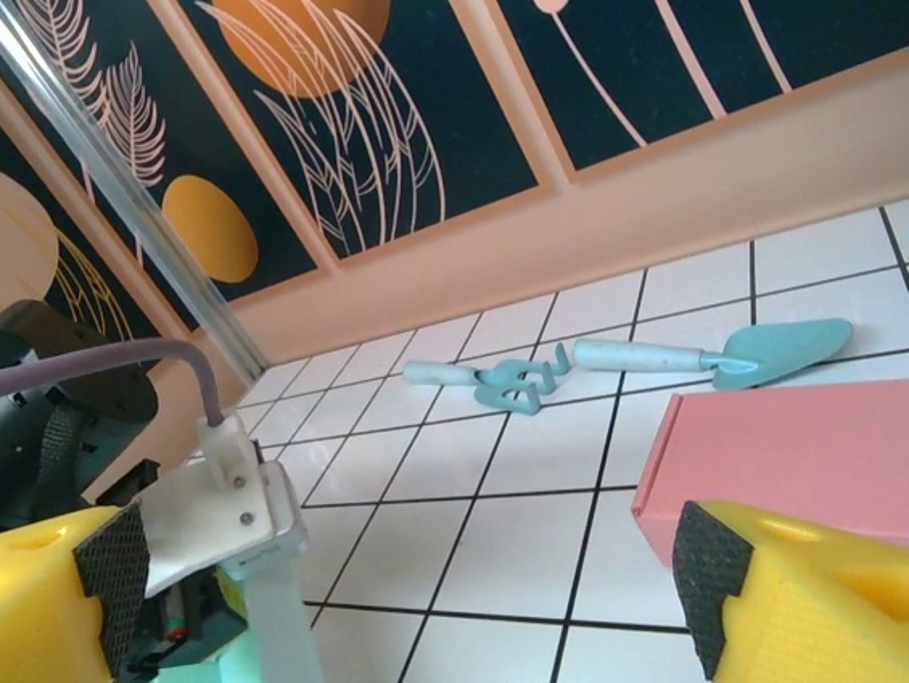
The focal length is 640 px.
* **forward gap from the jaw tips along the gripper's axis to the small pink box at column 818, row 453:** 18.2 centimetres.
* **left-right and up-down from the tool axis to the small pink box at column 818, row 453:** Right by 21.0 centimetres / down by 13.6 centimetres.
